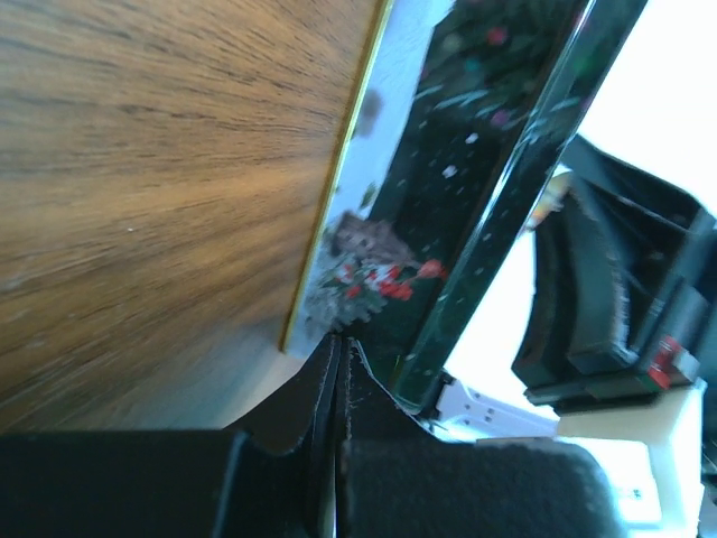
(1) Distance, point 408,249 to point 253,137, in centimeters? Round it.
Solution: About 7 cm.
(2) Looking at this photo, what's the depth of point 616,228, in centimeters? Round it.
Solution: About 19 cm.
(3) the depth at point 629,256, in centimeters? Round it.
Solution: About 18 cm.
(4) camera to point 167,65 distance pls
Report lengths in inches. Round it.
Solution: About 4 in.
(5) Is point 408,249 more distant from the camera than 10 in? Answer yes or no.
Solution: No.
